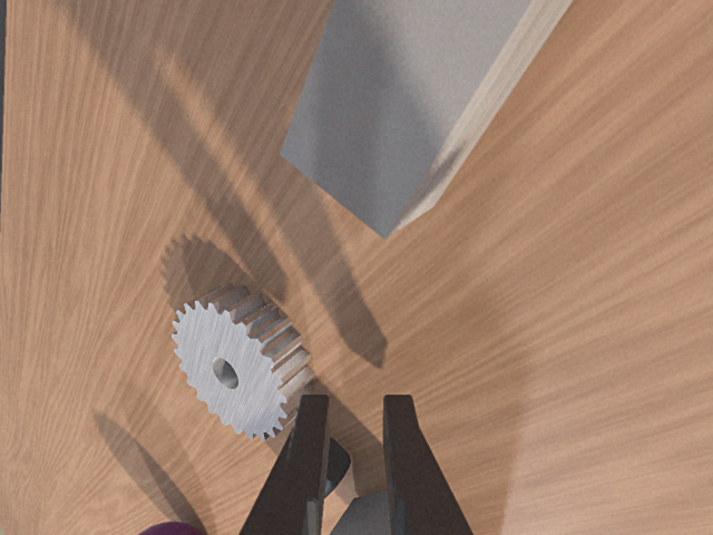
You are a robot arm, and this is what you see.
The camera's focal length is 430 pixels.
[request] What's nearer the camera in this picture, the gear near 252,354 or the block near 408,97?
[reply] the block
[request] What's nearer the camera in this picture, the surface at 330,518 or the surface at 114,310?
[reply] the surface at 330,518
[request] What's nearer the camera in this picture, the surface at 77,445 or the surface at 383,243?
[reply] the surface at 383,243
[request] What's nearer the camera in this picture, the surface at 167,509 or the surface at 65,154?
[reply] the surface at 65,154
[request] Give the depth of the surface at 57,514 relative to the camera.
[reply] approx. 49.8 cm
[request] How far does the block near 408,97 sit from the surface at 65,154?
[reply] approx. 17.7 cm
